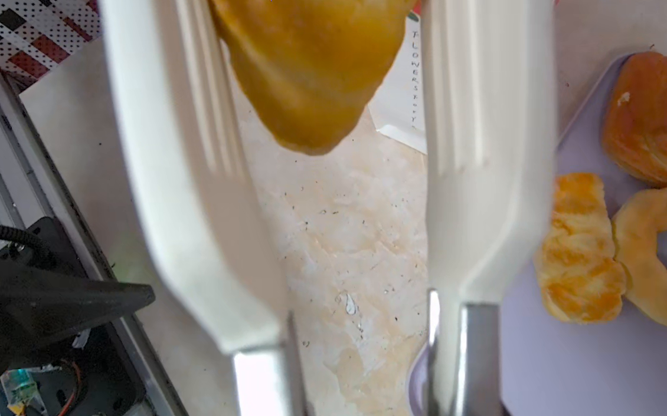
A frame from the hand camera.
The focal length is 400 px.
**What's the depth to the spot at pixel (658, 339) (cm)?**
29.5

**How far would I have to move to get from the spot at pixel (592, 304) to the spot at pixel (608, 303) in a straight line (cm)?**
1.1

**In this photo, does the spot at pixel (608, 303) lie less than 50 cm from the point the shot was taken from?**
yes

